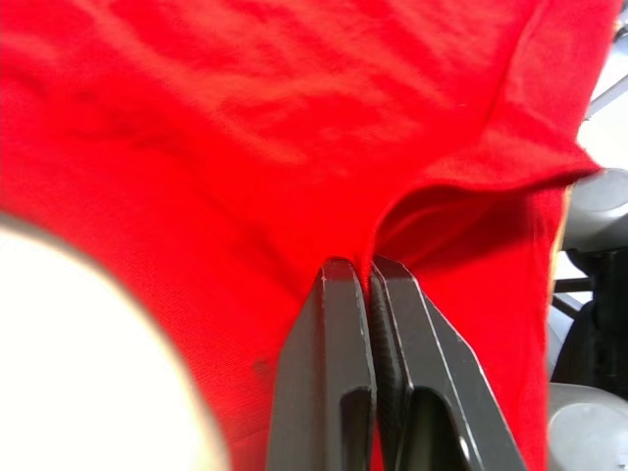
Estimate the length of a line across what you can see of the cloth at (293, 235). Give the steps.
Actual size ≈ 14.5 cm
Edge pixels: (58, 235), (554, 235)
Size in the image = 554 − 58 = 496 px
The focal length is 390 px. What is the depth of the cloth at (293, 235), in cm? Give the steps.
Depth = focal length × actual size / size in the image = 390 × 14.5 / 496 = 11.4 cm
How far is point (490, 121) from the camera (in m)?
0.140
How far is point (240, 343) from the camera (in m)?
0.097
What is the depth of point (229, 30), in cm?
14.6
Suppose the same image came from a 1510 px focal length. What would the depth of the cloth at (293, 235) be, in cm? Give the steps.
Depth = focal length × actual size / size in the image = 1510 × 14.5 / 496 = 44.1 cm
